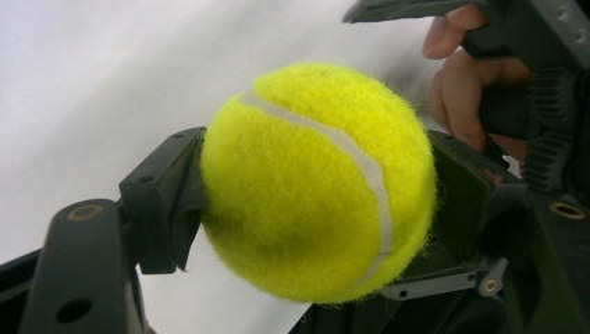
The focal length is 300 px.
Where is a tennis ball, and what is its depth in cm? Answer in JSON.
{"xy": [317, 163], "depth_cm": 7.4}
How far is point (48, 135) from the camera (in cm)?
15.1
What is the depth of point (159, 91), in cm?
16.5
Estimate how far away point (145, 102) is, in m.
0.163
